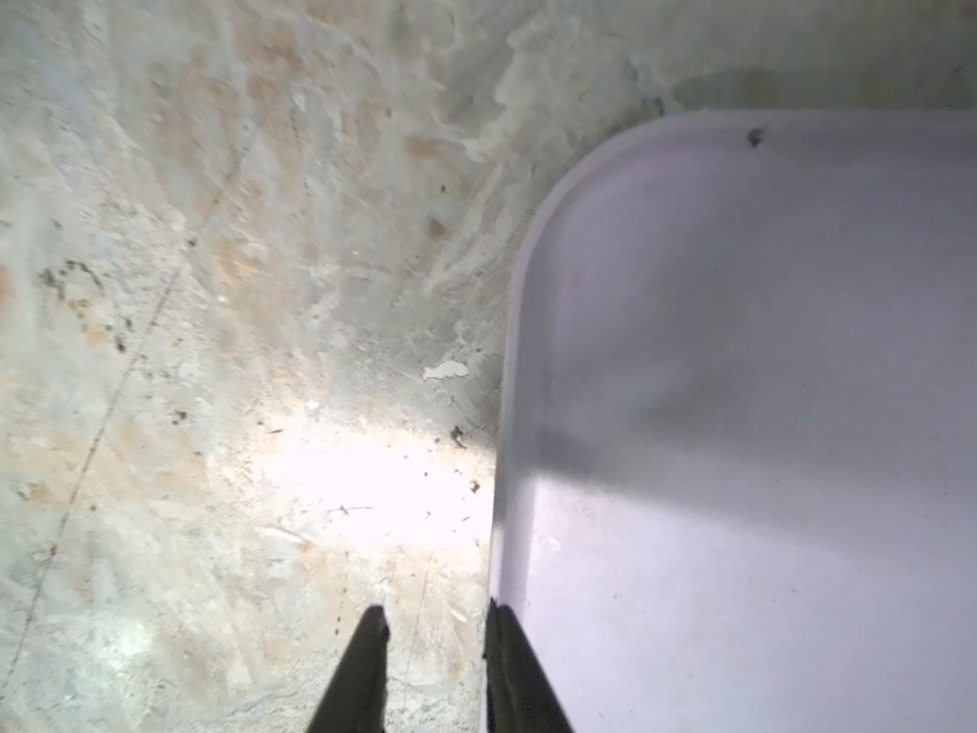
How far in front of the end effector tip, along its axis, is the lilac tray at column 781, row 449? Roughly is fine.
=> roughly 1in
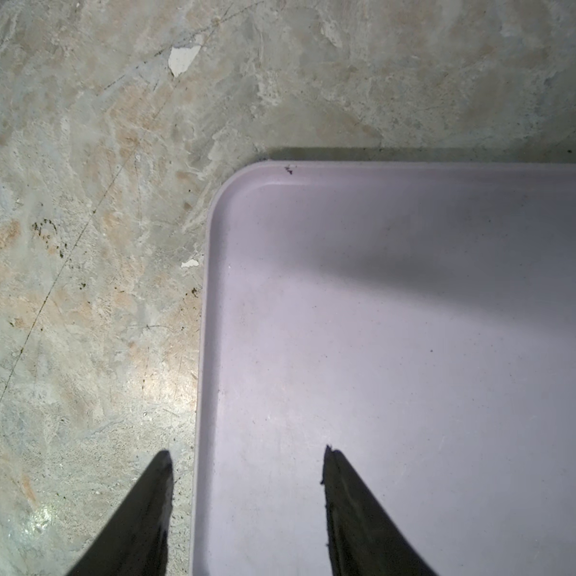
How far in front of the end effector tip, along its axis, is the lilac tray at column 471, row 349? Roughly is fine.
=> roughly 3in
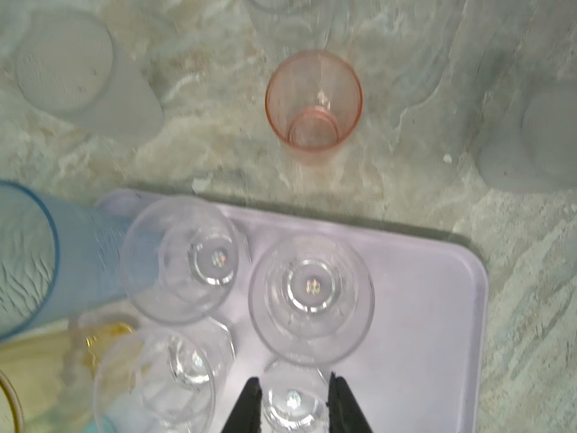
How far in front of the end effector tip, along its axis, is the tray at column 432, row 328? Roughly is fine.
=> roughly 6in
